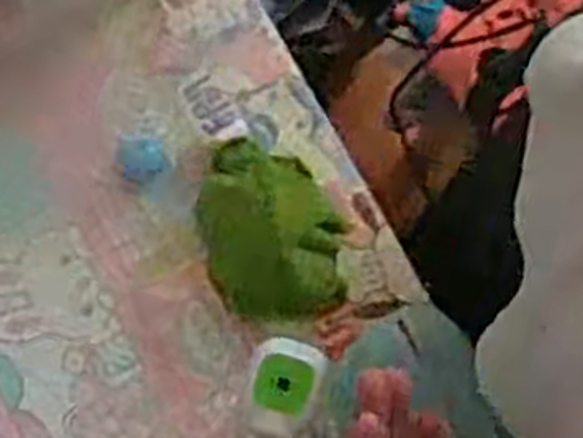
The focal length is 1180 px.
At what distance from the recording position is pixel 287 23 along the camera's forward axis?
1.41 meters

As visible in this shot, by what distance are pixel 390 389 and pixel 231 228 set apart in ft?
1.09

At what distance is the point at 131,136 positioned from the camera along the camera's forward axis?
0.89m

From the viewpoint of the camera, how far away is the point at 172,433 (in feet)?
2.79

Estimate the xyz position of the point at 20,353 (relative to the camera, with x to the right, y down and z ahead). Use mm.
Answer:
(-199, 98, 860)

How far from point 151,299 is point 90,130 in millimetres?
135

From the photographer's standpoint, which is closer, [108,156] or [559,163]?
[559,163]

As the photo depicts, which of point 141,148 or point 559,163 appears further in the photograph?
point 141,148

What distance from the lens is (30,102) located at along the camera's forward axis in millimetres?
881

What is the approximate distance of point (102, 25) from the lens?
0.90 metres

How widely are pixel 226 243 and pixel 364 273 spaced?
4.18 inches

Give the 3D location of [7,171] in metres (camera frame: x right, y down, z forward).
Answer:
(-0.211, -0.035, 0.872)

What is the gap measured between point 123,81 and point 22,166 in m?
0.10

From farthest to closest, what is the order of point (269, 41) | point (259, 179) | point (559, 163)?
point (269, 41), point (259, 179), point (559, 163)

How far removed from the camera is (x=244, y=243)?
2.778ft

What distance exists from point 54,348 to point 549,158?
41.5 centimetres

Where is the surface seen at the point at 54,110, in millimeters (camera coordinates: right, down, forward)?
(-178, -81, 884)

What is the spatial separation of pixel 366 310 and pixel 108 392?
198mm

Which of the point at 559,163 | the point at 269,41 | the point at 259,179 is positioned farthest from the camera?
the point at 269,41

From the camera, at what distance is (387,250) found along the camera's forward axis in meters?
0.88

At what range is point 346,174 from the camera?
0.89m

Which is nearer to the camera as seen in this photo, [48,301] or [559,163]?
[559,163]

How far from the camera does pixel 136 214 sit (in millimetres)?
879
